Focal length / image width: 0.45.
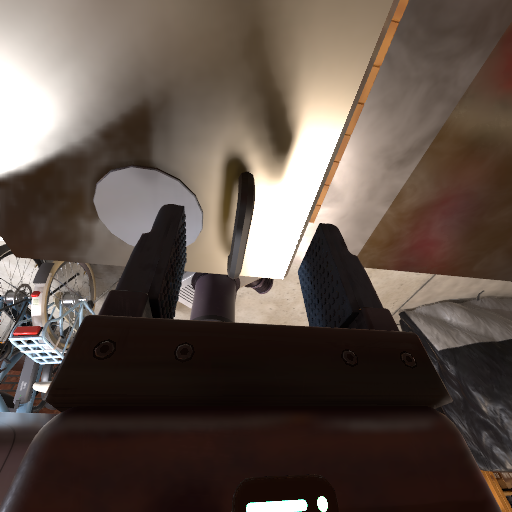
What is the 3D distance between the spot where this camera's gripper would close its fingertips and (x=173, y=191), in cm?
6.2

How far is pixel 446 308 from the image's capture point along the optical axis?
7.175 feet

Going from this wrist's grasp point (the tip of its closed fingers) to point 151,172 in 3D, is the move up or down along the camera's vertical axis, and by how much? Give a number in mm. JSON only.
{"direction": "up", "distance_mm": 42}

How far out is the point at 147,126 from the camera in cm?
12.9

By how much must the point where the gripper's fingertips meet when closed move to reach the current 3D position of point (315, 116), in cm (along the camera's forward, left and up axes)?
(-0.2, -3.5, 6.6)

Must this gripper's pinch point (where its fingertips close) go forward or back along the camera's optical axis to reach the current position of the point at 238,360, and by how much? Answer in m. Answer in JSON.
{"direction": "back", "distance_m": 0.071}

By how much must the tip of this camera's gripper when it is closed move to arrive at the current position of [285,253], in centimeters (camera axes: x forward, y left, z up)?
(7.0, -2.8, -0.5)

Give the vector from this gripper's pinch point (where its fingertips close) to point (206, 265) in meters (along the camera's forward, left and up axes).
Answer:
(0.076, 0.038, -0.015)

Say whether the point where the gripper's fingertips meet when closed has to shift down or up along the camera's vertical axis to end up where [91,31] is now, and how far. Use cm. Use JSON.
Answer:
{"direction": "up", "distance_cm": 8.7}

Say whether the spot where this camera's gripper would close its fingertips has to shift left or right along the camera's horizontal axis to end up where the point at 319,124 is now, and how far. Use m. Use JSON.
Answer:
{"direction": "right", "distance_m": 0.038}

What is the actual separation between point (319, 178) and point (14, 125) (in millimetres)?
167

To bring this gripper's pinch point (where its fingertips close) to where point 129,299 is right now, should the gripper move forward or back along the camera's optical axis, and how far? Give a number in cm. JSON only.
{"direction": "back", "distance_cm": 5.9}

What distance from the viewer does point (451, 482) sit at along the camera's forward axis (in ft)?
0.16

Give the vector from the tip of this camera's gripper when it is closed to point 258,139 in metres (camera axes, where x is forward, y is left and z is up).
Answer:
(0.005, -0.005, 0.058)

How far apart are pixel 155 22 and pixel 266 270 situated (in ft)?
0.54

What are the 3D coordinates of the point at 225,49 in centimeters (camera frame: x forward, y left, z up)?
(10.8, 1.3, 9.1)

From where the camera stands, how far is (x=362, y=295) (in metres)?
0.09

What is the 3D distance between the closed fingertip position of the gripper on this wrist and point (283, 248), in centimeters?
7.0

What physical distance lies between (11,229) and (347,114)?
0.23 meters

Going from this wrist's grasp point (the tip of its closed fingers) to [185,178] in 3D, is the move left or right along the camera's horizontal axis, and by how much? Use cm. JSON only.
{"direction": "left", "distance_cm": 3.9}
